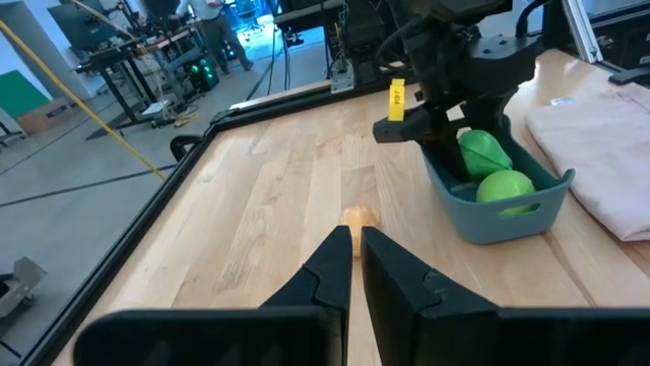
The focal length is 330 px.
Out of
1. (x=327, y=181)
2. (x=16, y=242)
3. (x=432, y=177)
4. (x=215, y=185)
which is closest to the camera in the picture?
(x=432, y=177)

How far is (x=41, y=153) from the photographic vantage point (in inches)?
181.70

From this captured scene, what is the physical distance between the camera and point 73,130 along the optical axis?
5.09 metres

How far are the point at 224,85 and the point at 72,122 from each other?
114.80 inches

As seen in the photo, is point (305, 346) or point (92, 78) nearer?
point (305, 346)

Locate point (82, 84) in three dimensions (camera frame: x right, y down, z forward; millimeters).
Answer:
(-3564, -1472, 4730)

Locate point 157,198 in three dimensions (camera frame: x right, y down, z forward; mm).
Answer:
(-283, 21, 545)

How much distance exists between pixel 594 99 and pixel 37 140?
22.728 ft

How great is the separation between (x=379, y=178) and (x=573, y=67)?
1.320 ft

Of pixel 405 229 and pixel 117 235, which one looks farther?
pixel 117 235

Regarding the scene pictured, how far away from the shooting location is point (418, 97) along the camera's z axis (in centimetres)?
34.1

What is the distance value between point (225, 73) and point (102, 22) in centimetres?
174.9

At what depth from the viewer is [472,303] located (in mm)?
60

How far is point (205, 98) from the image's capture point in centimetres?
416.3

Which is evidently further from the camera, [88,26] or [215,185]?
[88,26]

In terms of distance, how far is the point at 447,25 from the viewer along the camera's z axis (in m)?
0.30

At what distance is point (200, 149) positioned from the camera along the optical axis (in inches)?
26.93

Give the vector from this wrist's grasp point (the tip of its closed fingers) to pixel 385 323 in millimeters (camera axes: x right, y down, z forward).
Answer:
(4, 14, -32)

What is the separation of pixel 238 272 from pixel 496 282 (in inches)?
10.18

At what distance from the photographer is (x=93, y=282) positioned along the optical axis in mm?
402

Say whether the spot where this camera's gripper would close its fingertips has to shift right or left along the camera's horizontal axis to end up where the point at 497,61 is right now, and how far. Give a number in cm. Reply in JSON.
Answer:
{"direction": "right", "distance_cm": 12.5}

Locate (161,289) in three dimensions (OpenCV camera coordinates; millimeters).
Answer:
(-192, 119, 379)

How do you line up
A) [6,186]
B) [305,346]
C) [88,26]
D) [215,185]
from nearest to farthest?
[305,346] < [215,185] < [88,26] < [6,186]

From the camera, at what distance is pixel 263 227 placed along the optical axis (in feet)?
1.39

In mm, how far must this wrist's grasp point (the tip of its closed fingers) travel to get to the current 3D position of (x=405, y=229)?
251

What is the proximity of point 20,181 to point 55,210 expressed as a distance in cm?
162.3

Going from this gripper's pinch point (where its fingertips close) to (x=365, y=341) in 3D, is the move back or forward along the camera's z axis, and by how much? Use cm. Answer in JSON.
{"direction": "forward", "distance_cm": 15.1}
